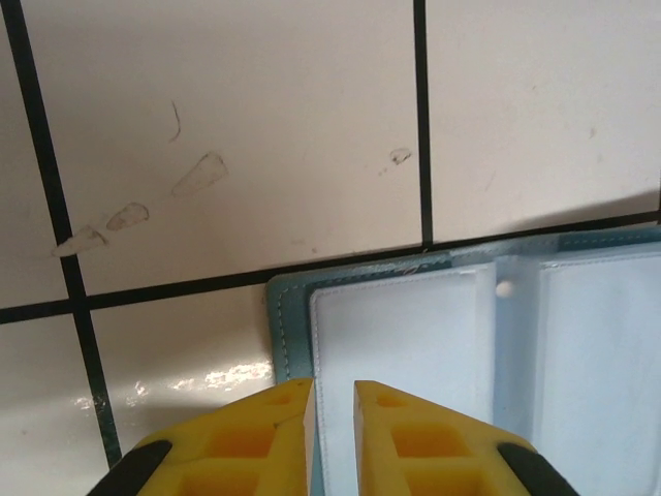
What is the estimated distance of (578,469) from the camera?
15.0cm

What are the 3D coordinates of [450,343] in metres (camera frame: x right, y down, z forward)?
(0.040, 0.030, 0.134)

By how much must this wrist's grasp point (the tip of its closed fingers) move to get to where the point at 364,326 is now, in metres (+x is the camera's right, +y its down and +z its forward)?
(0.010, -0.011, 0.033)

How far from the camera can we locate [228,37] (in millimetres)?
102

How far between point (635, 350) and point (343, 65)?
0.455 ft

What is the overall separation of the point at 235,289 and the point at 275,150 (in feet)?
0.13

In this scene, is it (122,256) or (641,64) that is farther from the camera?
(641,64)

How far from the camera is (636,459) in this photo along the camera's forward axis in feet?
0.50

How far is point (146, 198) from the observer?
0.10 metres

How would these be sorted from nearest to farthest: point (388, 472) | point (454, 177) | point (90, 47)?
point (388, 472), point (90, 47), point (454, 177)

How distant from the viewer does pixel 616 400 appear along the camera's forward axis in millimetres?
146

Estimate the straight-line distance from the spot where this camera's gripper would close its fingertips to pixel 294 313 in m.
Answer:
0.03

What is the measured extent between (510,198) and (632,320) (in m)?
0.06

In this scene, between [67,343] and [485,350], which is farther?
[485,350]

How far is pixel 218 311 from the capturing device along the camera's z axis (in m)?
0.11

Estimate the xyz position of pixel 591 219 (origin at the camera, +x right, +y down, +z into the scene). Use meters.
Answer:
(0.094, -0.011, 0.145)

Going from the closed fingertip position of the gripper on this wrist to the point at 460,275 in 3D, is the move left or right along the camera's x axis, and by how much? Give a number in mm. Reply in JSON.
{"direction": "right", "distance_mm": 41}

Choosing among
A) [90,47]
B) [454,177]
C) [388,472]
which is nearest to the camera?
[388,472]

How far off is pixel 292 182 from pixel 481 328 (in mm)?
78

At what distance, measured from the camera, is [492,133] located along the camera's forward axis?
0.419ft

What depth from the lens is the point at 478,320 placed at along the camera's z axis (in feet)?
0.44

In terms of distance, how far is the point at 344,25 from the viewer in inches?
4.31

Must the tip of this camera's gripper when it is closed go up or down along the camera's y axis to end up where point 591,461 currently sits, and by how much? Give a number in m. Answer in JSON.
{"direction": "down", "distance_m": 0.044}

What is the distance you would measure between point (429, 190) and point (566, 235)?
5.6 centimetres

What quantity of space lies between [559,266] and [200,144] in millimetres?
116

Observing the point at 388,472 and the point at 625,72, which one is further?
the point at 625,72

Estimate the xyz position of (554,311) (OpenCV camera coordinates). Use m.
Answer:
(0.075, 0.020, 0.135)
